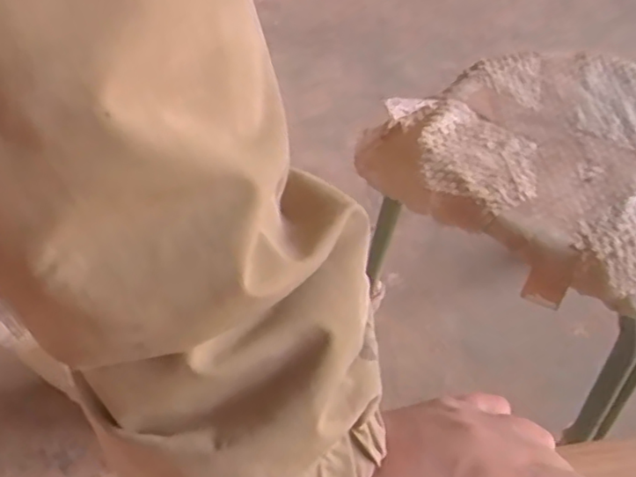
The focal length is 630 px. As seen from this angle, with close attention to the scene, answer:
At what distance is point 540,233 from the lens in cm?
58.1

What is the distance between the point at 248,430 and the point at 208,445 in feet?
0.041

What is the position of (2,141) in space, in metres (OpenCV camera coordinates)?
(-0.066, -0.020, 0.138)

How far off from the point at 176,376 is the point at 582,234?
48.3 cm

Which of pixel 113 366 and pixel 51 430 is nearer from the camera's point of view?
pixel 113 366

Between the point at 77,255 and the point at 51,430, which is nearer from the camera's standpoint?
the point at 77,255

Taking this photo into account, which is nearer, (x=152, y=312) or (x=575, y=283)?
(x=152, y=312)

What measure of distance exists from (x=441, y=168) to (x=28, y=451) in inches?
27.71

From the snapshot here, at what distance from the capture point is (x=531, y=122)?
65.6 cm

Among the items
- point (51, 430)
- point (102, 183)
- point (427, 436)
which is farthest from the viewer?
point (51, 430)

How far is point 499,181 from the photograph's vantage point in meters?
0.607

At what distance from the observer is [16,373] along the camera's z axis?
983mm

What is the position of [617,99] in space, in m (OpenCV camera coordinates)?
(0.328, -0.153, 0.679)

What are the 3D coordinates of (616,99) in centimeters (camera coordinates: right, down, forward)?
(32.6, -15.3, 67.8)

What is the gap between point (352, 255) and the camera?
19.9cm

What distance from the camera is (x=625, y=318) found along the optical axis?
581 mm

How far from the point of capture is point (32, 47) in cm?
12.8

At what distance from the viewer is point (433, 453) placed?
230mm

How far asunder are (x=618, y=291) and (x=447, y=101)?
0.866 feet

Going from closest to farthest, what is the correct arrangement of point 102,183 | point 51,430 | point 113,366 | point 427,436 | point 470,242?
point 102,183, point 113,366, point 427,436, point 51,430, point 470,242

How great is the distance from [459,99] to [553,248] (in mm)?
201

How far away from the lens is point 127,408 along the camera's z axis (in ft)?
0.613

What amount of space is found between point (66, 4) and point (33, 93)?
0.062 ft
